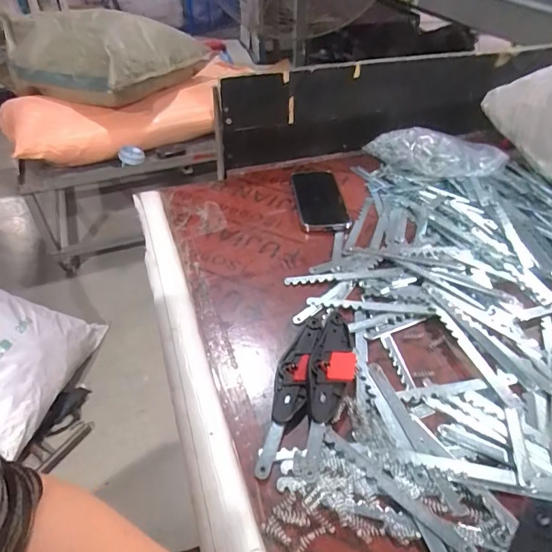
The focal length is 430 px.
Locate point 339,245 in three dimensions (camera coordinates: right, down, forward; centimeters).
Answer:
(8.7, -4.1, 58.2)

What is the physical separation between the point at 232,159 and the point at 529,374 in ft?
1.718

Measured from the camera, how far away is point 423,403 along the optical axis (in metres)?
0.415

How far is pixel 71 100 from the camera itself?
4.725 feet

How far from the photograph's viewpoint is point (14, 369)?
1073 mm

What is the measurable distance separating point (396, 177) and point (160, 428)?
88.0 cm

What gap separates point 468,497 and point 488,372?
0.136 meters

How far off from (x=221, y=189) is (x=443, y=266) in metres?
0.354

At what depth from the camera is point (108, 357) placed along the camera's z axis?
1.329 m

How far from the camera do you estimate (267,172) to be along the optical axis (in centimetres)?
72.1

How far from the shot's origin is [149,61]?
4.547 feet

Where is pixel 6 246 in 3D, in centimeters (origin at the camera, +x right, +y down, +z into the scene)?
(-111.2, -12.2, 176.9)

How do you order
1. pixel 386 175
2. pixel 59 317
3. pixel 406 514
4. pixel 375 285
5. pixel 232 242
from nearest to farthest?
pixel 406 514
pixel 375 285
pixel 232 242
pixel 386 175
pixel 59 317

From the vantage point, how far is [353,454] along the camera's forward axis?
0.374m

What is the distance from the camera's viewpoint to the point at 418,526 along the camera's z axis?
13.28 inches

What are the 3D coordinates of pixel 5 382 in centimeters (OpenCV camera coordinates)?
(-67.0, 26.4, 106.0)

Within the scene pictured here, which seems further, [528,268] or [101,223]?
[101,223]

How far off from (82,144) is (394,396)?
1.347m

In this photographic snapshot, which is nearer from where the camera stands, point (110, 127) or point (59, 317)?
point (59, 317)

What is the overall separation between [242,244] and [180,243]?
8.4 centimetres

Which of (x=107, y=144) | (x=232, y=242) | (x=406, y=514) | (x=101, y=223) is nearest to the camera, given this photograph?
(x=406, y=514)

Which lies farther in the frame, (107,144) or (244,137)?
(107,144)

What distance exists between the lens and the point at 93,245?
1604 mm
